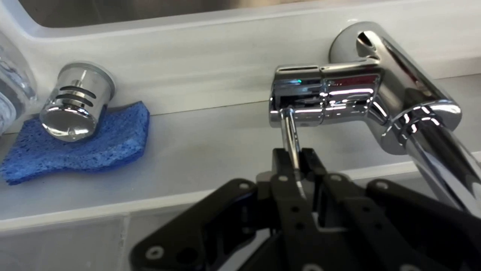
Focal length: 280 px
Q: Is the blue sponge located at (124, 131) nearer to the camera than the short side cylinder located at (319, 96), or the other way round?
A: short side cylinder
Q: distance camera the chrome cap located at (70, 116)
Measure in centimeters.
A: 20.8
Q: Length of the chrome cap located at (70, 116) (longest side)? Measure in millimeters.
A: 68
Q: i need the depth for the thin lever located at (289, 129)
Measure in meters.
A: 0.189
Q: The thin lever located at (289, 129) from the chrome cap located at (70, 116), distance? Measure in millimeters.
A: 164
